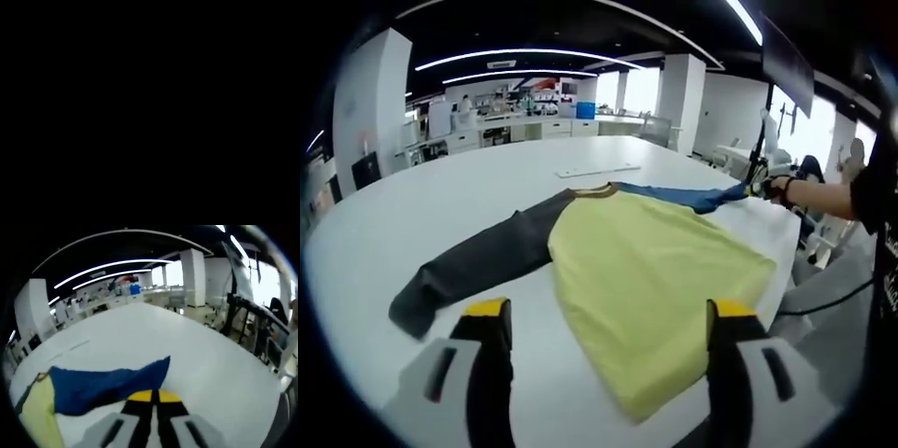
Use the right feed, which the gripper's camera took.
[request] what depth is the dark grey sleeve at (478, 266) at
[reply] From the lens, the dark grey sleeve at (478, 266) is about 23.6 cm away.
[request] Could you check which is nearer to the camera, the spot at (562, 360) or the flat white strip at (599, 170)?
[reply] Of the spot at (562, 360) and the flat white strip at (599, 170), the one in front from the camera's view is the spot at (562, 360).
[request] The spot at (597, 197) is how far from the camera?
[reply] From the viewpoint of this photo, the spot at (597, 197) is 43.5 cm away.
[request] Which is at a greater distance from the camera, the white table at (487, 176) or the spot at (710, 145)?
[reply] Given the white table at (487, 176) and the spot at (710, 145), the farther one from the lens is the spot at (710, 145).
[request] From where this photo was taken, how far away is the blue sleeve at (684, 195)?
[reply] Relative to the camera, the blue sleeve at (684, 195) sits at a depth of 50.2 cm.
